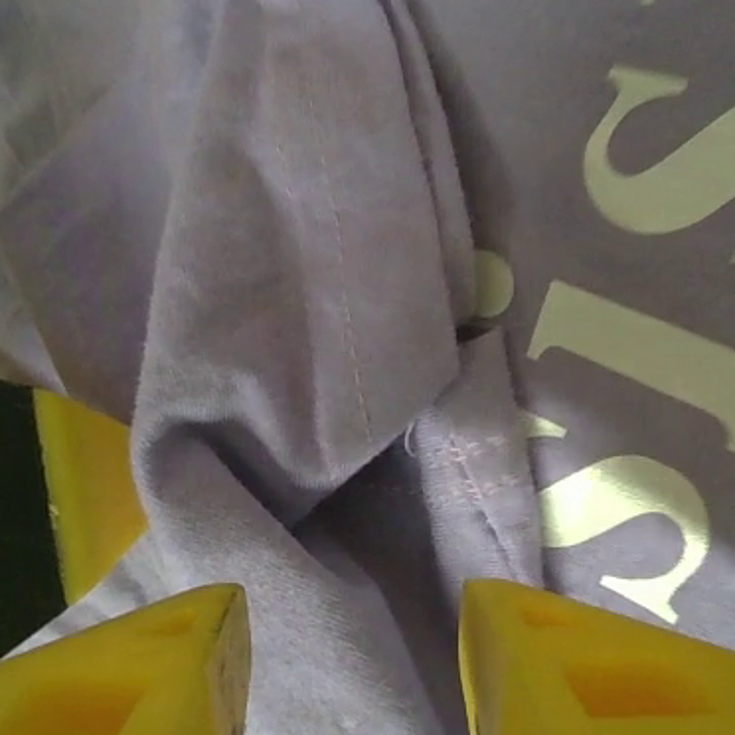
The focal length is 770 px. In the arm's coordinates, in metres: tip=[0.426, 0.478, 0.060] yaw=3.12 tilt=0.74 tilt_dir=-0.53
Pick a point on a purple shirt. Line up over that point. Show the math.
Purple shirt: at (281, 204)
Going straight down, the gripper lands at: (497, 524)
Error right in the picture ≈ -0.033 m
Error up in the picture ≈ 0.051 m
Picture right, in the arm's axes = (cos(yaw), sin(yaw)) = (cos(3.12), sin(3.12)) = (-1.000, 0.022)
Picture up, in the arm's axes = (-sin(yaw), cos(yaw)) = (-0.022, -1.000)
Move = error right × picture right + error up × picture up = -0.033 × (-1.000, 0.022) + 0.051 × (-0.022, -1.000) = (0.032, -0.052) m
New position = tip + move = (0.426, 0.478) + (0.032, -0.052) = (0.458, 0.426) m
Distance to move = √(0.032² + (-0.052)²) = 0.061 m
Lined up to begin with (within 0.02 m)? 0.061 ≥ 0.02, so no
